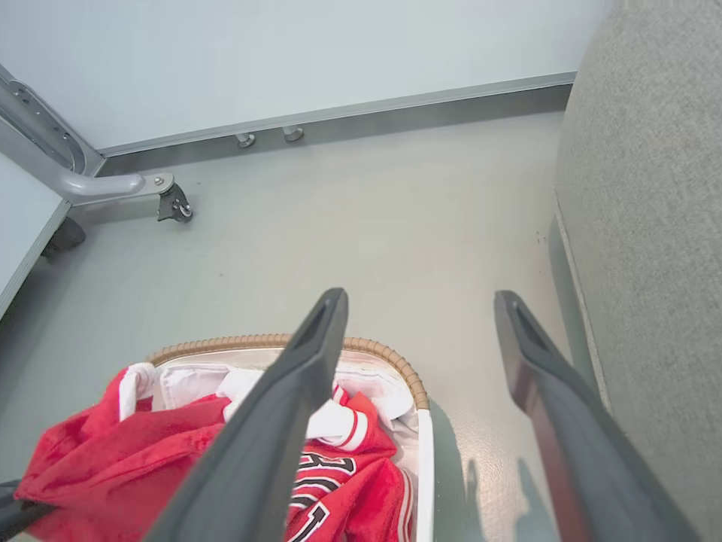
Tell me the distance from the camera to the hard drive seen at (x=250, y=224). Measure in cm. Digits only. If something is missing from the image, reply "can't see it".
can't see it

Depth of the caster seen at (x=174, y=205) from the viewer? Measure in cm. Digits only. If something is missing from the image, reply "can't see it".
69.1

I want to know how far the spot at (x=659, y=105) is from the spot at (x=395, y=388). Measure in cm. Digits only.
27.9

